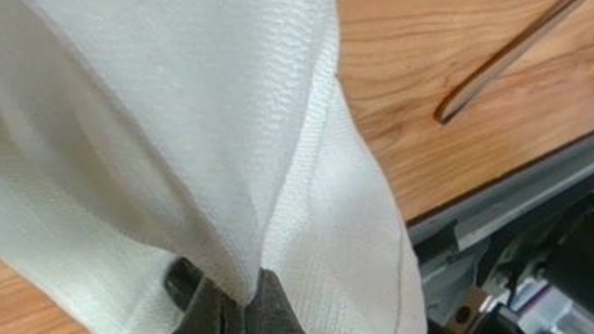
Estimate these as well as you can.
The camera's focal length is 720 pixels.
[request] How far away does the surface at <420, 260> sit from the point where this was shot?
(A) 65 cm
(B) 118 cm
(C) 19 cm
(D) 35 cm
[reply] (D)
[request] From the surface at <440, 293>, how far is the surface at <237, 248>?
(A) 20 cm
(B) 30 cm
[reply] (B)
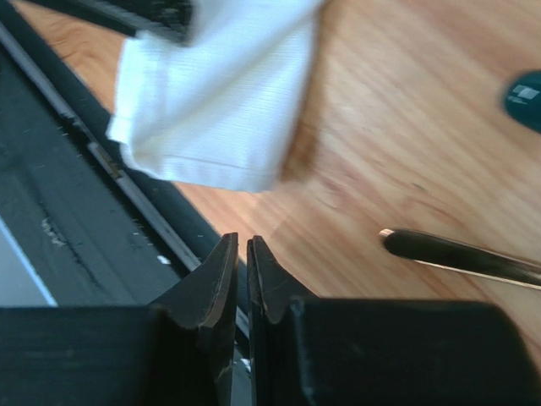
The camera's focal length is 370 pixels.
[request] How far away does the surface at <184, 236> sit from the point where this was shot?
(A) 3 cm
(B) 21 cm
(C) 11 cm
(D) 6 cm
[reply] (B)
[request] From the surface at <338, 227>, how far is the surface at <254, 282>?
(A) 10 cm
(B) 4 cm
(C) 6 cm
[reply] (C)
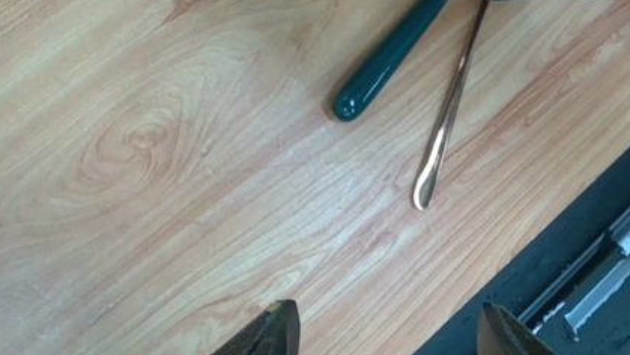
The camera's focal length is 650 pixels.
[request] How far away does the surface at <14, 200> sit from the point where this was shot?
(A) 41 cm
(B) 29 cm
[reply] (B)
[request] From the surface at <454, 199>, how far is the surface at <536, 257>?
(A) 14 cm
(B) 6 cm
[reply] (B)
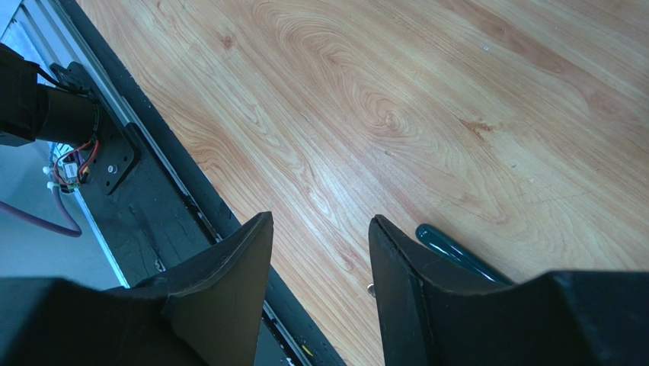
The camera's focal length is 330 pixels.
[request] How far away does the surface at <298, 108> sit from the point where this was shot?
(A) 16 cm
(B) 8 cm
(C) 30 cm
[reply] (C)
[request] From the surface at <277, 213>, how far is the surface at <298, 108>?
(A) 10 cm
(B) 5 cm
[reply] (A)
